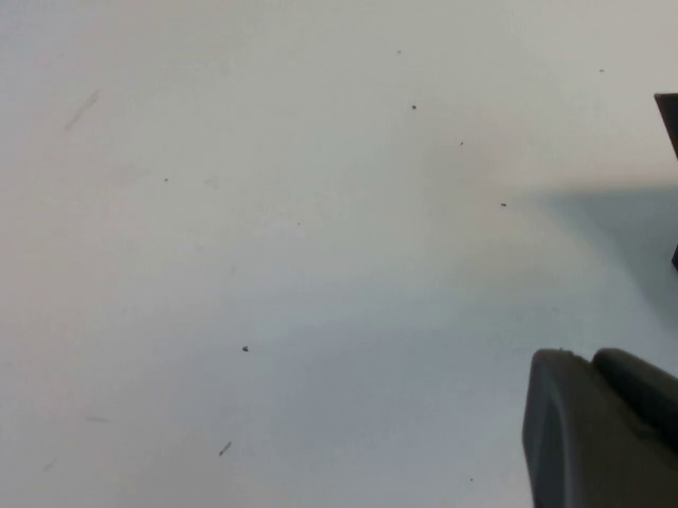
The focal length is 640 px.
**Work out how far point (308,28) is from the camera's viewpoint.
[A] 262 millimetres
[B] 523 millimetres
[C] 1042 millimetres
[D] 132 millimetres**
B

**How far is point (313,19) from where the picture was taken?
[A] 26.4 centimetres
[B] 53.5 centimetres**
B

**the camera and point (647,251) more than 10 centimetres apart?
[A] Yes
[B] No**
A

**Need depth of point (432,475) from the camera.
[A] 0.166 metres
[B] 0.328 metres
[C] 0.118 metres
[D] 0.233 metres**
D

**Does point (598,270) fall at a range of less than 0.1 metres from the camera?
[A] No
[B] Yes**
A

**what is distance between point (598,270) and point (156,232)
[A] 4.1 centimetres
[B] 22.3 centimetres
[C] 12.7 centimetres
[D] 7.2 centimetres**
B

